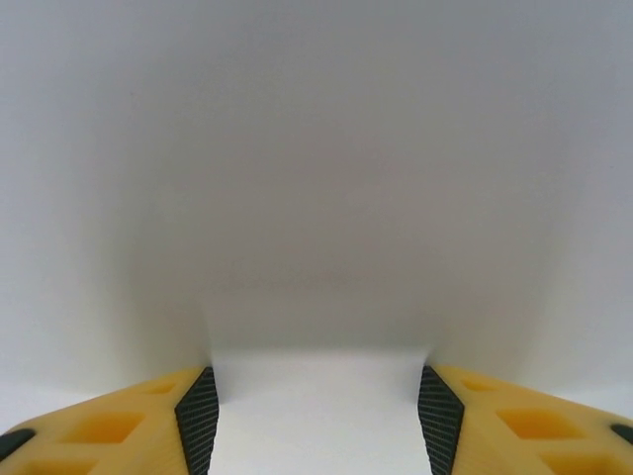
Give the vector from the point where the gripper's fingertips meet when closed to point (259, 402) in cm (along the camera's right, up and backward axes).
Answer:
(-1.4, -0.4, -0.1)

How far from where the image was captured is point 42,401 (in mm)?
95

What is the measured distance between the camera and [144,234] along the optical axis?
0.245ft

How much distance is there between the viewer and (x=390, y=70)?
0.202 ft

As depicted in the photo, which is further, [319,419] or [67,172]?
[319,419]

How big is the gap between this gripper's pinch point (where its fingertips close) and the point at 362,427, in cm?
1.7

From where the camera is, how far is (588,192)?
0.070 metres

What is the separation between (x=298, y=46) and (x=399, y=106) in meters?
0.019

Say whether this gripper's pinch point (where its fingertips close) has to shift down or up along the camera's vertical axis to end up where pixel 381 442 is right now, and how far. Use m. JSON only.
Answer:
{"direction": "down", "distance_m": 0.018}

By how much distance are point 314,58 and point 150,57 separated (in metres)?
0.026

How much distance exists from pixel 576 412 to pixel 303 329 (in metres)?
0.051

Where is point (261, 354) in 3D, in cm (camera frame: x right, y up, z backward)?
(-1.1, -2.6, -8.7)

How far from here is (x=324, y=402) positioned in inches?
3.68

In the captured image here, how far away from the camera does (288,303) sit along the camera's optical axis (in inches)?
3.20

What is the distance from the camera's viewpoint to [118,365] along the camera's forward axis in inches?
3.52

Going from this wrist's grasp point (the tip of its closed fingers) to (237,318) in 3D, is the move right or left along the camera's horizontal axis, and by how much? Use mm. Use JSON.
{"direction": "left", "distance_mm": 17}

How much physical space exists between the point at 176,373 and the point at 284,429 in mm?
32

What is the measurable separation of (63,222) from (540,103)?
0.088 meters

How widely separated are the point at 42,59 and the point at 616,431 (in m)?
0.108

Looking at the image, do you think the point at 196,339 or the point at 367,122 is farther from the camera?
the point at 196,339

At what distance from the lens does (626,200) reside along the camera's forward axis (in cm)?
7.1

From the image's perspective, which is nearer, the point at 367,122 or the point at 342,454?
the point at 367,122

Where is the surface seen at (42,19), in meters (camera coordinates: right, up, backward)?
(-0.041, 0.034, -0.059)

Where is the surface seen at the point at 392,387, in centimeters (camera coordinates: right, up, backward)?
(1.9, -3.5, -9.1)

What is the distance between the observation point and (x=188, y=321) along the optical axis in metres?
0.084
